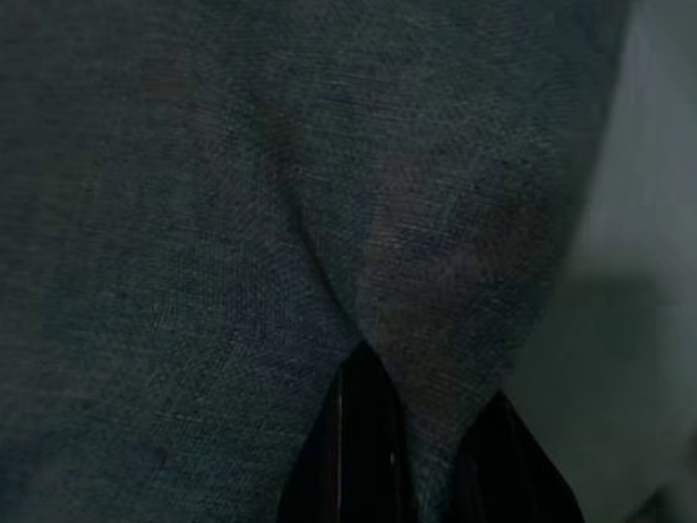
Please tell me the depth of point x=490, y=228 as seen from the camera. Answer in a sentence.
From the lens, point x=490, y=228 is about 90mm away.
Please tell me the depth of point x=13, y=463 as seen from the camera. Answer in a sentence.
From the lens, point x=13, y=463 is about 104mm away.
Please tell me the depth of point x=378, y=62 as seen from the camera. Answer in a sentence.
From the lens, point x=378, y=62 is about 108mm away.
